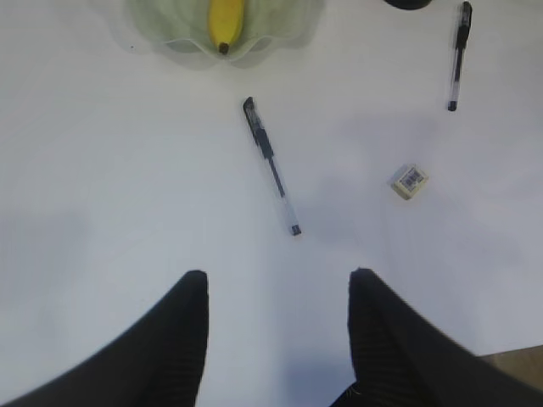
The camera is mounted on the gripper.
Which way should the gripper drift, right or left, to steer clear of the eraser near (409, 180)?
left
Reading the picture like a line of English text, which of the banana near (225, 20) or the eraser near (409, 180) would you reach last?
the eraser
